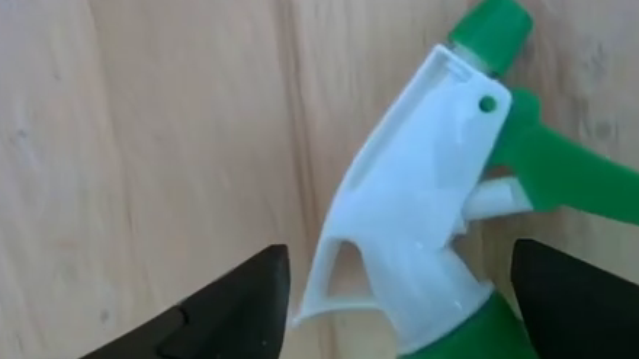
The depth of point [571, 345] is 8.0 cm.
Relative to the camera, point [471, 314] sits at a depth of 9.5 cm.
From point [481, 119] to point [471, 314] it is 4.0 cm.
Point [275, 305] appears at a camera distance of 9.3 cm.
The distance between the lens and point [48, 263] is 13.9 cm.
